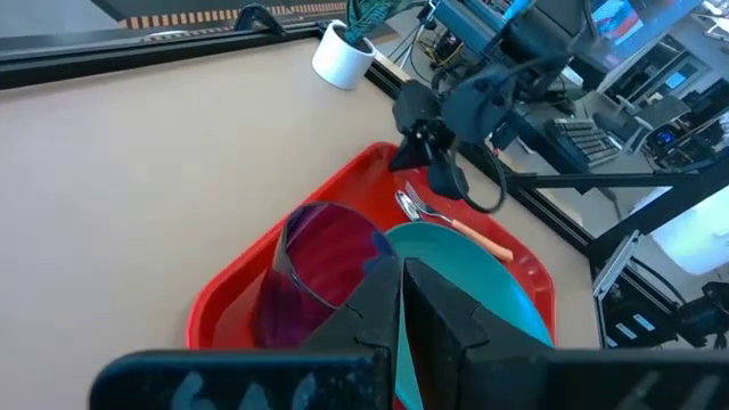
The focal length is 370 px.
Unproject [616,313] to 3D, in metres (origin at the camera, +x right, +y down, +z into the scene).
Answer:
(0.525, 0.222, 0.770)

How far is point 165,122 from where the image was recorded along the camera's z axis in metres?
0.414

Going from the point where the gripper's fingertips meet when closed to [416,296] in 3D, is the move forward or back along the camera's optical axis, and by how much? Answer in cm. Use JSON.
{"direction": "back", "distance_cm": 2.5}

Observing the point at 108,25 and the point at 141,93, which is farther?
the point at 108,25

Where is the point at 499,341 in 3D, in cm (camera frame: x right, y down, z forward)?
(2.1, 2.1, 6.0)

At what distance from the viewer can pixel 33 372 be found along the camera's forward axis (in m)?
0.235

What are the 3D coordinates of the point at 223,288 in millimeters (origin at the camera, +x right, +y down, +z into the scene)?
(-114, 63, 290)

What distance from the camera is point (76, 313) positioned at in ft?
0.868

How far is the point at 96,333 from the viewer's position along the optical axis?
26.3cm

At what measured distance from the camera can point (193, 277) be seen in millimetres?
322

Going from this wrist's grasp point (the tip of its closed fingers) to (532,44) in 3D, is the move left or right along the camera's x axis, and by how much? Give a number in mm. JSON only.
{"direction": "right", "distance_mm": 157}

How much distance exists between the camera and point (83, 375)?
0.245 metres

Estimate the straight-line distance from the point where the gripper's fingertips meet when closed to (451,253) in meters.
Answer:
0.364

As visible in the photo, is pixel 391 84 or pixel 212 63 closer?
pixel 212 63

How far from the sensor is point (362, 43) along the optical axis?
0.673 meters

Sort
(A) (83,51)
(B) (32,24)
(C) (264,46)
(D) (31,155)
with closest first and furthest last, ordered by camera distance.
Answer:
1. (D) (31,155)
2. (A) (83,51)
3. (C) (264,46)
4. (B) (32,24)

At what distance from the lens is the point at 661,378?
0.035 metres

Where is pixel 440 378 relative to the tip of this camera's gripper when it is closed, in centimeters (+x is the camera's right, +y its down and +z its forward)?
(0.4, 1.3, -4.0)

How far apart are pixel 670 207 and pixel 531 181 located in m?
0.240

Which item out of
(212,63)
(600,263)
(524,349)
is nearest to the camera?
(524,349)

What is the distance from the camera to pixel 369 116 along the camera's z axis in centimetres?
66.3

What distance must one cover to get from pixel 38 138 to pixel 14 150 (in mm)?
22

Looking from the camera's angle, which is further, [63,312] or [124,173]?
[124,173]

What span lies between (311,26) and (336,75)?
7.19 inches

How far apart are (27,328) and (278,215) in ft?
0.735

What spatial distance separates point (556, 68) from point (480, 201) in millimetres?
325

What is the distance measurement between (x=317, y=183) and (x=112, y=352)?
284mm
